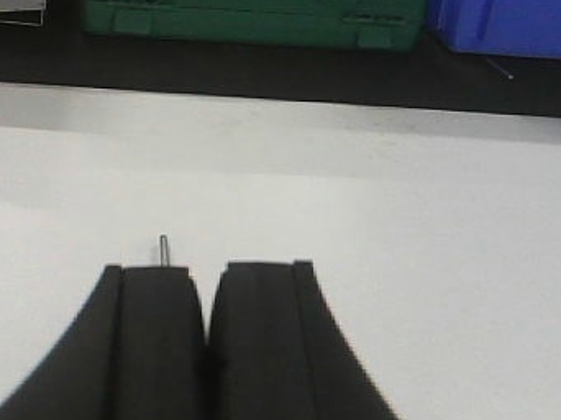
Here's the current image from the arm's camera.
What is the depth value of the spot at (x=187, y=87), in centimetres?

~75.8 centimetres

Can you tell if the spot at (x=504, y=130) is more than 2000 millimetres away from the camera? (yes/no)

no

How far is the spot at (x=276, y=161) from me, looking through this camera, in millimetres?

~667 millimetres

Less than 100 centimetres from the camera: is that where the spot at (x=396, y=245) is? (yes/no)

yes

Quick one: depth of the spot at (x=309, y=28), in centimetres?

~79.1 centimetres

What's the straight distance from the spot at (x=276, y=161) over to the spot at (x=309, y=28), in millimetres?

~189 millimetres

